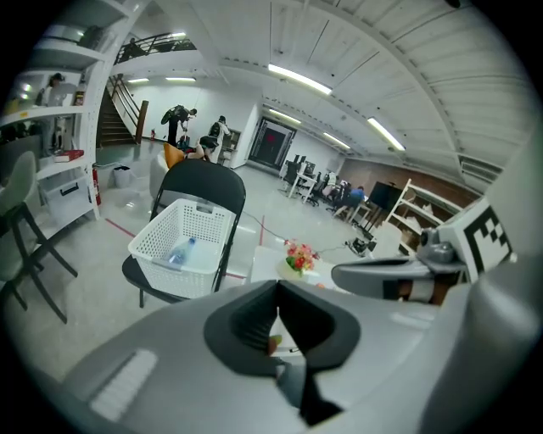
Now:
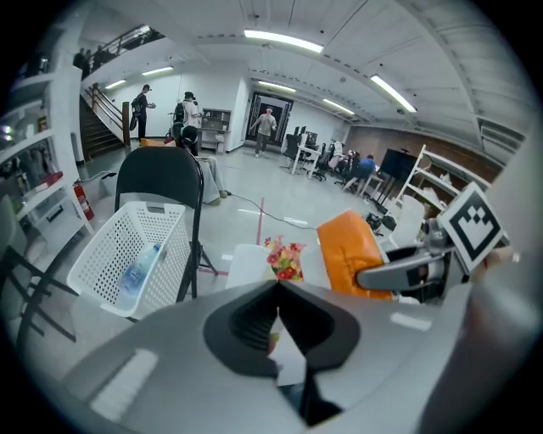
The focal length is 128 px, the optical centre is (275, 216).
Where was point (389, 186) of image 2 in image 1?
[376, 215]
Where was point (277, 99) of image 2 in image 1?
[282, 127]
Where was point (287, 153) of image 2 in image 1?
[286, 177]
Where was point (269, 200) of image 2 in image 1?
[268, 218]
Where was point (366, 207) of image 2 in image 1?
[354, 233]
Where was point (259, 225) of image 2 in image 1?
[260, 239]
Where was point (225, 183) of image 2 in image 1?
hidden
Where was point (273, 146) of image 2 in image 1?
[272, 169]
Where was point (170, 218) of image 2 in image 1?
[214, 218]
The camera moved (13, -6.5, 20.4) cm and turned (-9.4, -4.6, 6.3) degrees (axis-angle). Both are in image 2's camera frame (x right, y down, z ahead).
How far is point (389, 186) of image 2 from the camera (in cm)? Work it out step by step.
Match in image 1: (376, 215)
Lens distortion: too large to triangulate
Depth by eye ≈ 291.2 cm
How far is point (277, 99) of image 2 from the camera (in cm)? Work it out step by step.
Match in image 1: (282, 127)
Lens distortion: too large to triangulate
Depth by eye ≈ 427.1 cm
